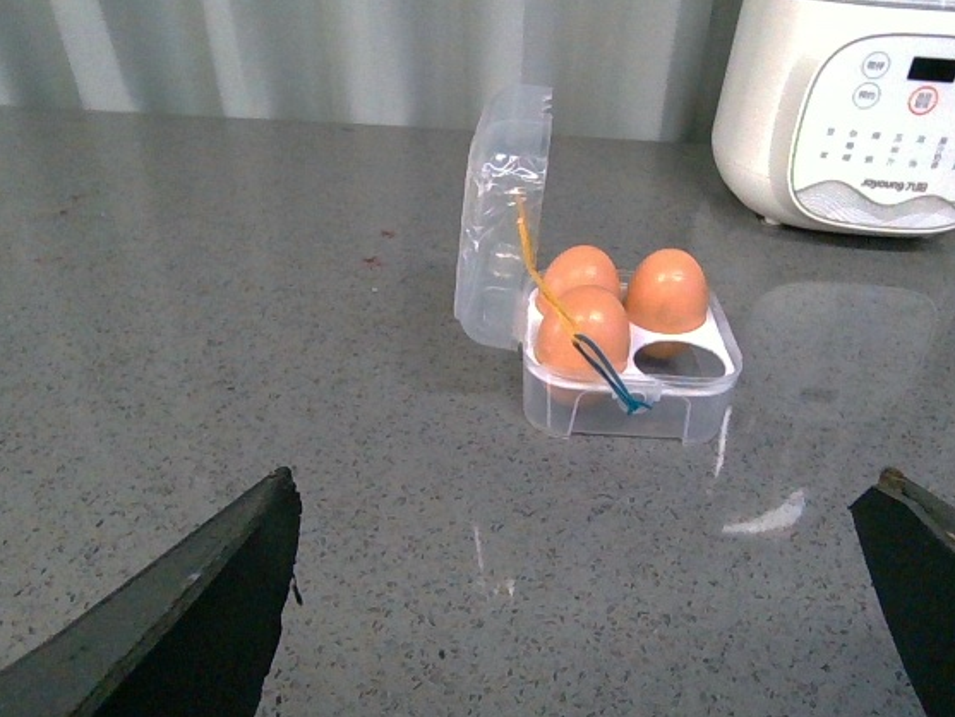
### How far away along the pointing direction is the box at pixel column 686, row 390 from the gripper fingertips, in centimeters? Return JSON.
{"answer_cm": 16.9}

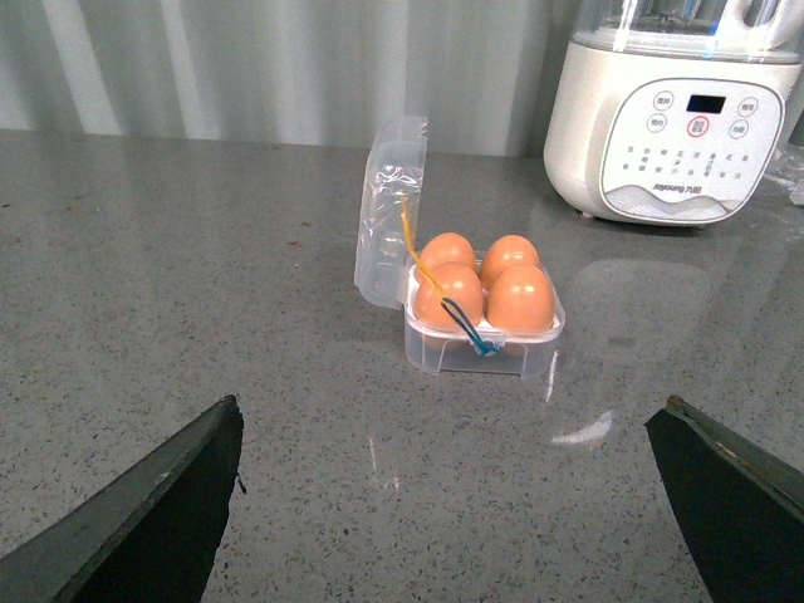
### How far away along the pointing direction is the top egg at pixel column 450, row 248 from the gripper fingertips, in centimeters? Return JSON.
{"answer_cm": 22.9}

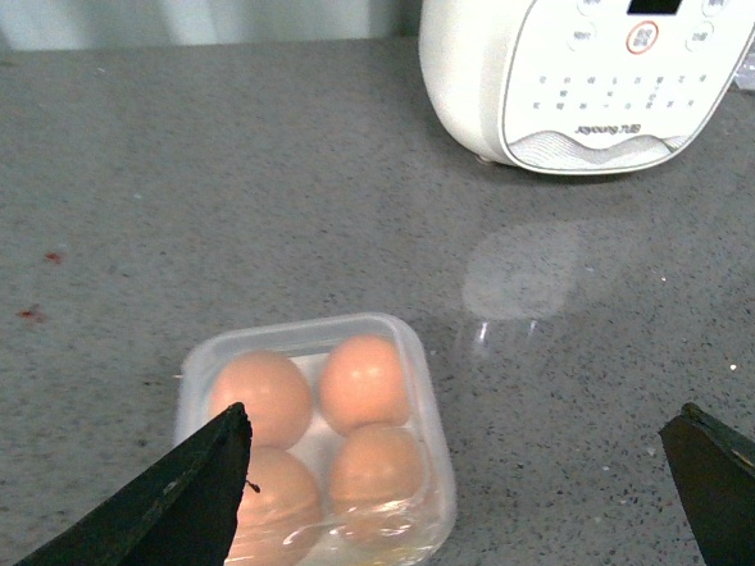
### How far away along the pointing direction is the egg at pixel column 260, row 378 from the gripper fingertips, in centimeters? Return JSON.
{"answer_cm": 7.9}

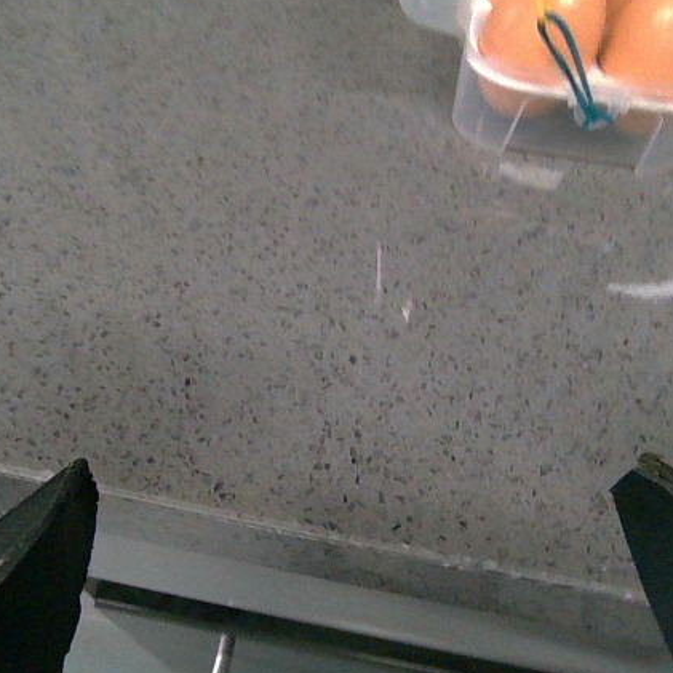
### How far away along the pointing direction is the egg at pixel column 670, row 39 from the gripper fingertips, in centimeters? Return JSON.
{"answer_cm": 16.3}

